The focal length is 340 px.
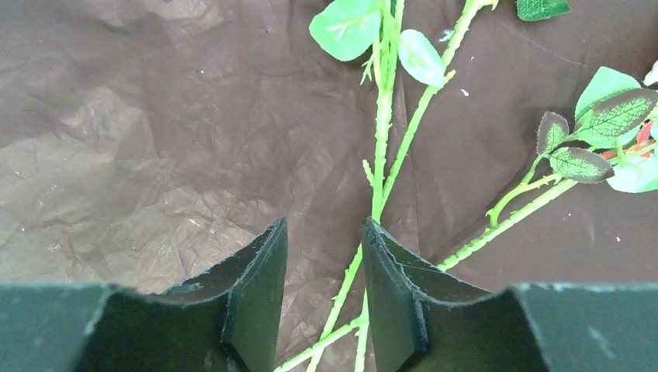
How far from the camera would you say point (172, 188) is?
188 millimetres

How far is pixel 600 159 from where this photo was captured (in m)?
0.179

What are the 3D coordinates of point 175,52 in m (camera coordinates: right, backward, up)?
(-0.083, -0.183, 0.074)

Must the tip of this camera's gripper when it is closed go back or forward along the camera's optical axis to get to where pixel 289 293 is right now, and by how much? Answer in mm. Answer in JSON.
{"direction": "forward", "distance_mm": 52}

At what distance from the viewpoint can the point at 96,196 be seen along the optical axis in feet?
0.604

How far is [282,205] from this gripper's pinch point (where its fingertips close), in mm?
52

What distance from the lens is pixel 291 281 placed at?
0.200 metres

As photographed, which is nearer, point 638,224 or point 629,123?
point 629,123

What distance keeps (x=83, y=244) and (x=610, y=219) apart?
0.316 meters

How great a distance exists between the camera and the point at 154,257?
0.628 feet

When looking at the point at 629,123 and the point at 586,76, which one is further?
the point at 586,76

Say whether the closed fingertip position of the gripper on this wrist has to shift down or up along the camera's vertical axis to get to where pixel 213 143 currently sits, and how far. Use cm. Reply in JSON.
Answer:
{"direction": "up", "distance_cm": 4.1}

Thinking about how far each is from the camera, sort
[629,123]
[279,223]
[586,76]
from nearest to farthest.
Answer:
[279,223] → [629,123] → [586,76]

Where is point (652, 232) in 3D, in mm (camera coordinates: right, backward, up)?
(206, -211, -29)

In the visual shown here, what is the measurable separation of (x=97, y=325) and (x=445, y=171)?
0.193 metres

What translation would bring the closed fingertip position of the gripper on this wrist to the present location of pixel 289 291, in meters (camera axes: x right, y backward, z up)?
(-0.021, -0.052, -0.046)

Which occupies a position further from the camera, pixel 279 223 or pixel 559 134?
pixel 559 134

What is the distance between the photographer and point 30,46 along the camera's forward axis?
175mm

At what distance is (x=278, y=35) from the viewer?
0.186m

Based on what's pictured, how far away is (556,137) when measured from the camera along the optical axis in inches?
6.97

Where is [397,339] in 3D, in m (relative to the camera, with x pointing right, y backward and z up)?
(0.015, -0.072, -0.033)

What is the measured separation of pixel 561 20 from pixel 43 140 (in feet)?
0.985

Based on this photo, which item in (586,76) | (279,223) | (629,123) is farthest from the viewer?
(586,76)

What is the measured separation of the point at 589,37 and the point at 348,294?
21.0cm

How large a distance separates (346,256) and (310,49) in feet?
0.400

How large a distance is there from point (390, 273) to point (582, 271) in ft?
0.644

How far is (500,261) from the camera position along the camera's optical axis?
0.679 ft
